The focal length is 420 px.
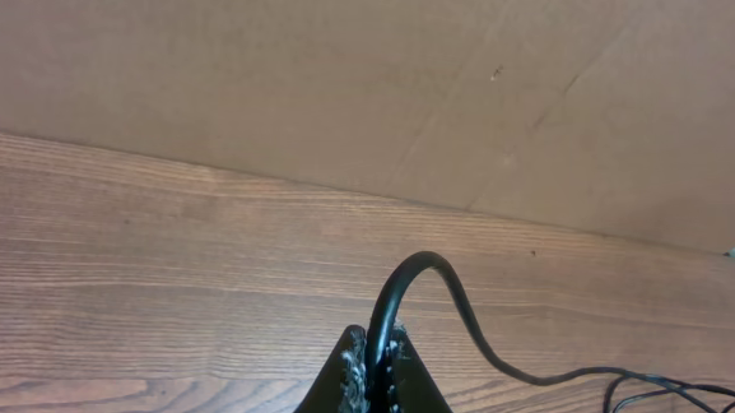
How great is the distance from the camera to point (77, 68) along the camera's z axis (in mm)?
410

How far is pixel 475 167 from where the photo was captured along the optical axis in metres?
0.58

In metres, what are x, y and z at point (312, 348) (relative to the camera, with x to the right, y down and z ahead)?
(-0.056, 0.146, 0.428)

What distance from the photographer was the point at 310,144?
0.51m

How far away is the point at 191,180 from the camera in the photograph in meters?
0.50

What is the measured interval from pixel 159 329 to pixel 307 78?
28.6 centimetres

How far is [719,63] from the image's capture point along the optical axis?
0.47 m

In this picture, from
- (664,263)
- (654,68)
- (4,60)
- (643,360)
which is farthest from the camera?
(664,263)

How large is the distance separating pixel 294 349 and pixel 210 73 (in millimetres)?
295

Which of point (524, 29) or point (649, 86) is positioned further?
point (649, 86)

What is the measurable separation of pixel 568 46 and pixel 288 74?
0.30 metres

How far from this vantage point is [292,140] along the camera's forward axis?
508 mm

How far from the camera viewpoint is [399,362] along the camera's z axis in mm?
74

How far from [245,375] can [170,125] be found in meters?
0.28

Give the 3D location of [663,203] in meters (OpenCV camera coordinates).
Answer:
(0.514, -0.005, 0.695)

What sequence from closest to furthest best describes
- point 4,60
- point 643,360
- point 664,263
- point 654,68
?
1. point 4,60
2. point 654,68
3. point 643,360
4. point 664,263

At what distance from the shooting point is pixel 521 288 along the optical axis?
58.9 cm

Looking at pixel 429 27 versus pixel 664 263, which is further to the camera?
pixel 664 263

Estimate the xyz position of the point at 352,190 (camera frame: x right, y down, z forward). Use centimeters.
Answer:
(-2.1, -2.3, 58.8)

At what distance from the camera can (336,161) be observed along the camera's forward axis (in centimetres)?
54.2

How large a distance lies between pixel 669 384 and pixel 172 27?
77.0cm

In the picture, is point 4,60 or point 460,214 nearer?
point 4,60

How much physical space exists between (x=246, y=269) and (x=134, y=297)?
108 millimetres
